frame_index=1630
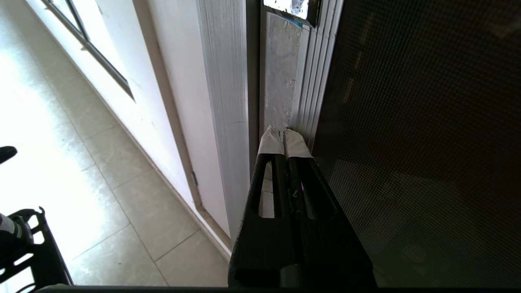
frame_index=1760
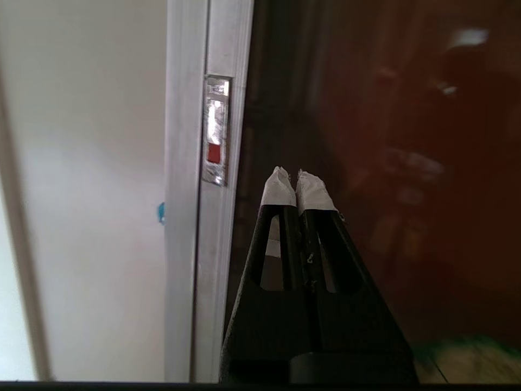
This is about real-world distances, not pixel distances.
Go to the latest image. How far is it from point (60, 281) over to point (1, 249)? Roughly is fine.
0.2 m.

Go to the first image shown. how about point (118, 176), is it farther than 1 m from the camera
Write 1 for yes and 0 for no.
1

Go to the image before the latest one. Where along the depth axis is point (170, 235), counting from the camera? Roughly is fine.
1.5 m.

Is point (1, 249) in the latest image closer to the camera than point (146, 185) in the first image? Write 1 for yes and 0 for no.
1

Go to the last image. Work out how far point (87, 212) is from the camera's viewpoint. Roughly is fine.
0.7 m.

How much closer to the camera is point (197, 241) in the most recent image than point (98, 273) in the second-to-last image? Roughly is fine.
1.0 m.

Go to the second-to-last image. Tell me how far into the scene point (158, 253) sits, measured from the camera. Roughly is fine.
1.4 m.

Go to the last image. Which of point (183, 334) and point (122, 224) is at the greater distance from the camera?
Point (122, 224).

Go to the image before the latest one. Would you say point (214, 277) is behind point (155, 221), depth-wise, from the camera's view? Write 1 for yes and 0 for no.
0

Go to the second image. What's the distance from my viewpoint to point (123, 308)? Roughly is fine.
0.8 m.

